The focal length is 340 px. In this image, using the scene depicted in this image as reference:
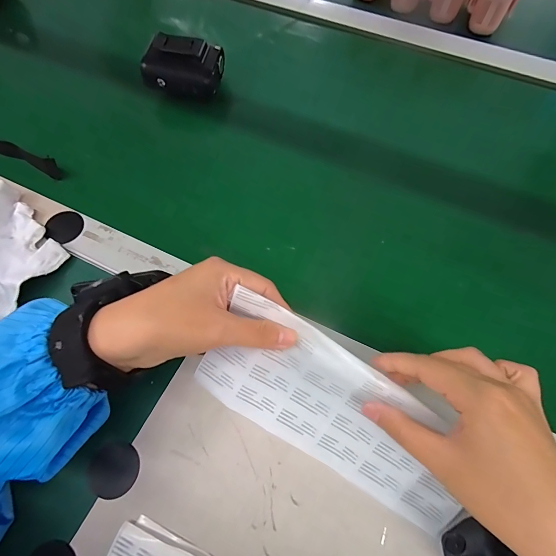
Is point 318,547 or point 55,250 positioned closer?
point 318,547

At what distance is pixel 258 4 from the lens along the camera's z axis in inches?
22.45

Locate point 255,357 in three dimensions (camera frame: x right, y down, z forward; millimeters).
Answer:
(-15, 54, 228)

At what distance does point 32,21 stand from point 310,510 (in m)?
0.808

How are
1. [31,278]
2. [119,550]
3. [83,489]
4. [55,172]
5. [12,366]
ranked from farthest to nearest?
1. [55,172]
2. [31,278]
3. [83,489]
4. [119,550]
5. [12,366]

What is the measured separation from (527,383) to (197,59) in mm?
436

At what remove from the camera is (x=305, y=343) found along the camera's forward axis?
0.719 feet

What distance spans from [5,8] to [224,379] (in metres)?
0.694

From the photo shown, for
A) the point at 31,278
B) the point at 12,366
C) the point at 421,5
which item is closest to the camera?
the point at 12,366

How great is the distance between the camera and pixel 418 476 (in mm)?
220

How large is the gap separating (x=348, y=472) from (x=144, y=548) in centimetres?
14.5

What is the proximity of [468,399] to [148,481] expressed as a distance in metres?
0.229

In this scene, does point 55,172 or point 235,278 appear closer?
point 235,278

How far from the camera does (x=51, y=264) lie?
314 millimetres

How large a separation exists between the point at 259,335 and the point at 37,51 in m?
0.705

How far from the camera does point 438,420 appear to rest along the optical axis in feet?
0.669

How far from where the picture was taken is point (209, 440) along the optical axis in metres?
0.260

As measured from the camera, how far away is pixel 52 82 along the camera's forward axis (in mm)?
623

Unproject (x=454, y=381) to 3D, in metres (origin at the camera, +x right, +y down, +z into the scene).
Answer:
(0.096, 0.056, 0.183)

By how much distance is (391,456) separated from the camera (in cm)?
22.3

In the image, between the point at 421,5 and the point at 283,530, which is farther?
the point at 421,5

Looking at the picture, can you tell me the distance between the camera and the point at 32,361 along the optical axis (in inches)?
7.23

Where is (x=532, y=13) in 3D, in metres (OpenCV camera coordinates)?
(0.484, -0.504, 0.640)
